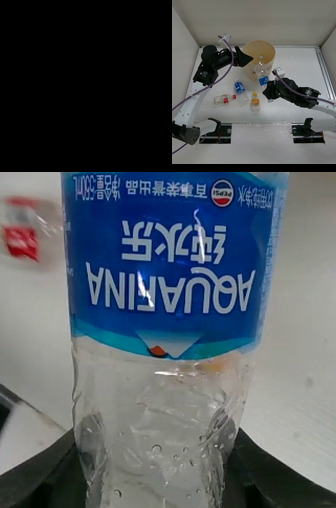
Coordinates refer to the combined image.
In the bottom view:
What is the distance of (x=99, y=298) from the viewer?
90 millimetres

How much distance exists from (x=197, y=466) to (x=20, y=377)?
388mm

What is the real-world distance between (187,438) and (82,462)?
0.033 metres

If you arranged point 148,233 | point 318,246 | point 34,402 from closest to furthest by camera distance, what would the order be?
point 148,233 < point 318,246 < point 34,402

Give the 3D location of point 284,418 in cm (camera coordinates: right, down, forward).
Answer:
(10.0, 6.8, 35.1)

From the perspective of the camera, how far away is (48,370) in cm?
43.8

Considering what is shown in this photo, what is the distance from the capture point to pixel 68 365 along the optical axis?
0.430 m

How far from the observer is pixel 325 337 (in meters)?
0.348

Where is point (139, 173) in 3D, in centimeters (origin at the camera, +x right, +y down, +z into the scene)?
(-0.5, -3.2, 8.1)

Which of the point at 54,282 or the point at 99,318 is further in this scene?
the point at 54,282

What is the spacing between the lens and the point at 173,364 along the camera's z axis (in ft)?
0.303

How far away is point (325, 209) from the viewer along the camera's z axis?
14.22 inches

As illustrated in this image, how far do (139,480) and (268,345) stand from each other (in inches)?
11.11

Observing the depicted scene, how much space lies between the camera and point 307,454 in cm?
34.1

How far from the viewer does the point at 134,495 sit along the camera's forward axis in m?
0.101

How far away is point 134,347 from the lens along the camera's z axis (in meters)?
0.091

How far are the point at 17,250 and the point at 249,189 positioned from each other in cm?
37.6

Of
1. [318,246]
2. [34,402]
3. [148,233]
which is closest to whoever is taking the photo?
[148,233]

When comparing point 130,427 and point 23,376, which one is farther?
point 23,376

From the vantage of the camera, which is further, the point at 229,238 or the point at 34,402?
the point at 34,402

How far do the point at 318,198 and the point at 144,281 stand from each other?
1.076 ft

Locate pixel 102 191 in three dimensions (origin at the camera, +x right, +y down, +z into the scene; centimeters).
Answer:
(-1.3, -2.9, 8.3)
